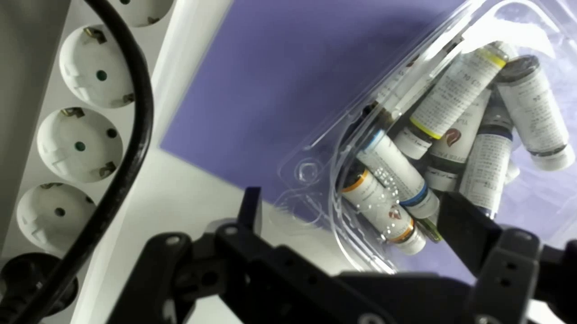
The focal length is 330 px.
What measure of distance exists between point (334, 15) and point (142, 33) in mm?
117

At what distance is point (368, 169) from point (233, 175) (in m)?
0.093

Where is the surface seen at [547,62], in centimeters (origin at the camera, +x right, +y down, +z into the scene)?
(18.9, -7.5, 24.3)

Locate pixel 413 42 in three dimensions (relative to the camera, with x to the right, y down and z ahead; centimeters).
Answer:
(8.3, -8.3, 22.4)

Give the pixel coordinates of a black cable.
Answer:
(139,116)

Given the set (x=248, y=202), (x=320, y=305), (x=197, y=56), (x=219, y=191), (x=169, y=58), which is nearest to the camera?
(x=320, y=305)

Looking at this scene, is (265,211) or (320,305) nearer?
(320,305)

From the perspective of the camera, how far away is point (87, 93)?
17.5 cm

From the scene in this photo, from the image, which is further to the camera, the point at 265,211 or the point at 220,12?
the point at 265,211

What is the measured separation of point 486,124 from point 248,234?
0.192 metres

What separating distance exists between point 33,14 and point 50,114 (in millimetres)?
68

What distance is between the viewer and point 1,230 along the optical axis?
0.701ft

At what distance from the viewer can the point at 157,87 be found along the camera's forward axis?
18.3 centimetres

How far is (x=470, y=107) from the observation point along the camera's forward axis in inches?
8.49

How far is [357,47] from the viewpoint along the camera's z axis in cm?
22.0

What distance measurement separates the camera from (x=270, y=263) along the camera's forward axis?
91mm

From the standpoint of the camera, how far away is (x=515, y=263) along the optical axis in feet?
0.307

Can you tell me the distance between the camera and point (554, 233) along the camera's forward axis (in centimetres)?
28.5
